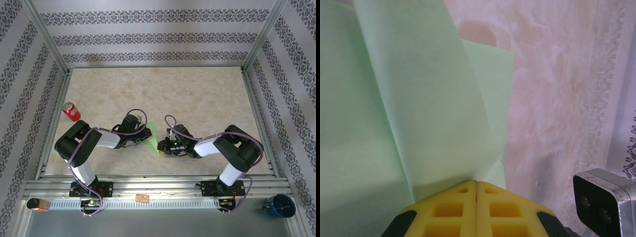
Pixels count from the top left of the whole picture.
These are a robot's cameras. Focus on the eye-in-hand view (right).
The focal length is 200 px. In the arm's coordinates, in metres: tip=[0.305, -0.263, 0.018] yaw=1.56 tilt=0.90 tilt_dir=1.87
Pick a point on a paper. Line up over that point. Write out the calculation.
Paper: at (418, 98)
Where the gripper would land: (469, 187)
Error right in the picture ≈ -0.028 m
Error up in the picture ≈ 0.047 m
Picture right, in the arm's axes = (cos(yaw), sin(yaw)) = (cos(1.56), sin(1.56)) = (0.011, 1.000)
Picture up, in the arm's axes = (-sin(yaw), cos(yaw)) = (-1.000, 0.011)
Move = error right · picture right + error up · picture up = -0.028 · (0.011, 1.000) + 0.047 · (-1.000, 0.011) = (-0.047, -0.027) m
Goal = tip + move = (0.305, -0.263) + (-0.047, -0.027) = (0.258, -0.290) m
Length of the move = √((-0.047)² + (-0.027)²) = 0.054 m
Lined up already (within 0.02 m)? 0.054 ≥ 0.02, so no
